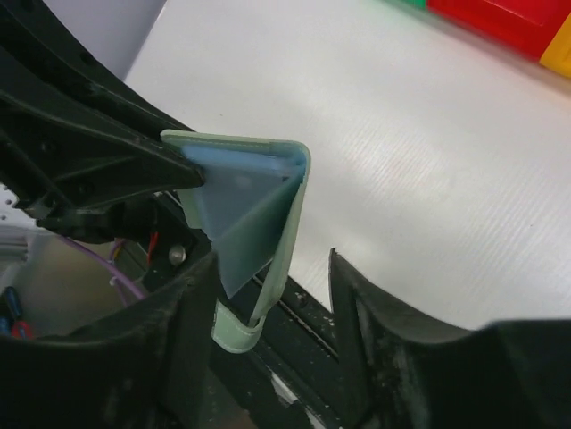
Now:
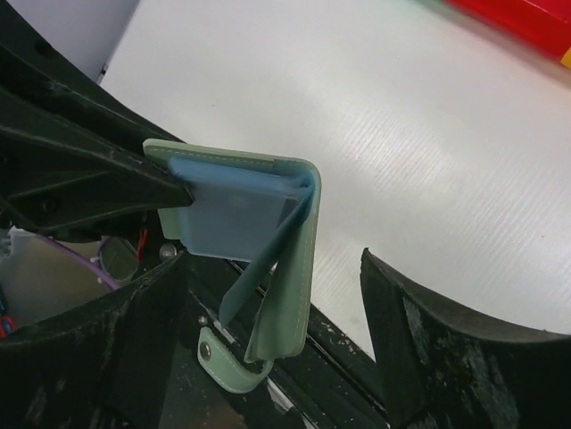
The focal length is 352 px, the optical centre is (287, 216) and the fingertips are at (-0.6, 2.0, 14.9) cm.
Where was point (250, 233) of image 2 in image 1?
[251, 211]
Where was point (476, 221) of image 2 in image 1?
[468, 213]
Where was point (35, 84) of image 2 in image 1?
[79, 86]
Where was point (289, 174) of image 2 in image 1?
[284, 155]
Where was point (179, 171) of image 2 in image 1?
[191, 156]
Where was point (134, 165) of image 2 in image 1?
[155, 150]
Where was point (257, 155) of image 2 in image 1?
[255, 139]
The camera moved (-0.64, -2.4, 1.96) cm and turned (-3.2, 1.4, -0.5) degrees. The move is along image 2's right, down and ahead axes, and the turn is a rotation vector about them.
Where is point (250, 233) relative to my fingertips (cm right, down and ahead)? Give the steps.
In image 1: (251, 211)
Lens distortion: small
Without the rotation = (251, 211) rotated by (3.2, -1.4, 0.5) degrees = (242, 191)
Shift in y = 191 - 233 = -42 px
Pixels from centre = 191 - 216 = -25 px
Depth = (focal length · move down - pixels from centre · move ahead) / shift = (352 · (-2.4) - (-25) · 1.96) / (-42) = (-844.8 - (-49)) / (-42) = -795.8 / (-42) = 18.9 cm
Right of the camera = (x - centre x) · depth / focal length = (250 - 287) · 18.9 / 352 = -2.0 cm
Down from the camera = (y - centre y) · depth / focal length = (233 - 216) · 18.9 / 352 = 0.9 cm
Offset = (right, down, depth) - fingertips = (-2.0, 0.9, 18.9) - (-0.6, 2.0, 14.9) = (-1.4, -1.1, 4.0) cm
Is that point where the fingertips would close? no
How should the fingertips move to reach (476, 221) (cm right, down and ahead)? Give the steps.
In image 1: (468, 213)
Lens distortion: small
Without the rotation = (468, 213) rotated by (3.2, -1.4, 0.5) degrees = (458, 195)
Shift in y = 195 - 221 = -26 px
Pixels from centre = 195 - 216 = -21 px
Depth = (focal length · move down - pixels from centre · move ahead) / shift = (352 · (-2.4) - (-21) · 1.96) / (-26) = (-844.8 - (-41.16)) / (-26) = -803.64 / (-26) = 30.9 cm
Right of the camera ≈ 16.8 cm
Down from the camera ≈ 0.4 cm
Offset = (right, down, depth) - fingertips = (16.8, 0.4, 30.9) - (-0.6, 2.0, 14.9) = (17.4, -1.6, 16.0) cm
Is that point where the fingertips would close? no
